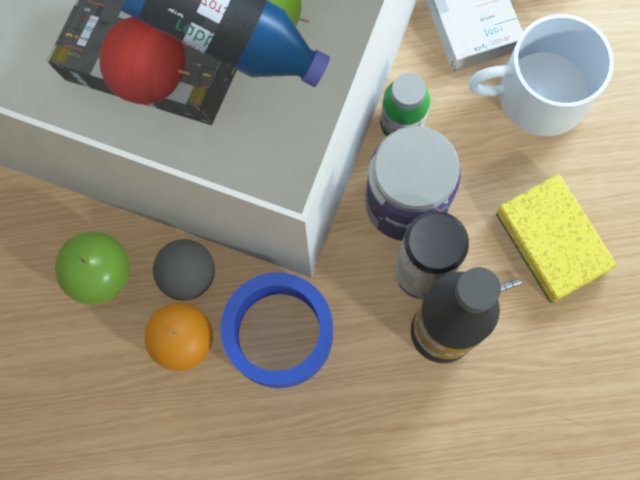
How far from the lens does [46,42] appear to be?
964 mm

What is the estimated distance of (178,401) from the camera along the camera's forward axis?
2.906 ft

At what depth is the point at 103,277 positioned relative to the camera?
0.855 meters

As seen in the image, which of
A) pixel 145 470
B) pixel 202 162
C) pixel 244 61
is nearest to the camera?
pixel 244 61

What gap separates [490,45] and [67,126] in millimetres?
419

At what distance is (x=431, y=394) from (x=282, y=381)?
143mm

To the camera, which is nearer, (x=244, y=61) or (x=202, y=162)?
(x=244, y=61)

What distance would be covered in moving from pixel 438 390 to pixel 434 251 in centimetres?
16.9

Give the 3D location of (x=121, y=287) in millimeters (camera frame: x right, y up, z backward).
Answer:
(-181, -43, -877)

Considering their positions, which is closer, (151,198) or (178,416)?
(151,198)

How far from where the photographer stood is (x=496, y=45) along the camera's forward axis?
0.927m

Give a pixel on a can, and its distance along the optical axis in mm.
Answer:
(430, 252), 777 mm

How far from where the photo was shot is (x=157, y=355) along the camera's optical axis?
849 mm

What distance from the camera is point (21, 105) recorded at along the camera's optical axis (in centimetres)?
94.9

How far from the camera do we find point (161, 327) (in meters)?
0.846

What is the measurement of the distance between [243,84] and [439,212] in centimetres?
27.2

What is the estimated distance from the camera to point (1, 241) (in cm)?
92.2

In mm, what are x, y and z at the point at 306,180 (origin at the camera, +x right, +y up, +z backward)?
(-13, 57, -928)
